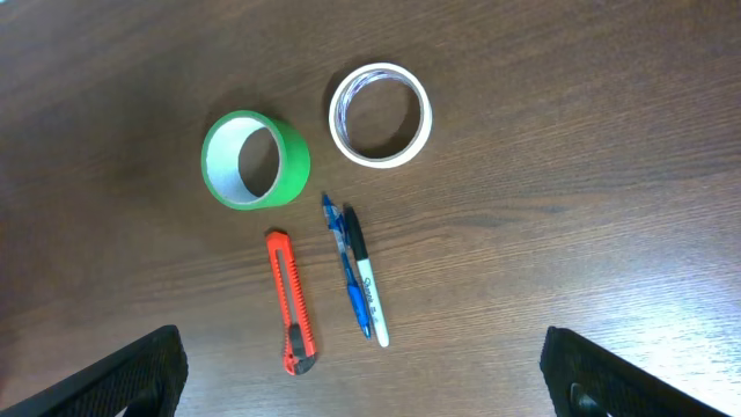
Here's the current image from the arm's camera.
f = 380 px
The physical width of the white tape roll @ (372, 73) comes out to 3.6 inches.
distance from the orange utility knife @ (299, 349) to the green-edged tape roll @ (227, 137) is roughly 8.8 inches
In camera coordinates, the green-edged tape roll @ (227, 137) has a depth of 14.4 inches.
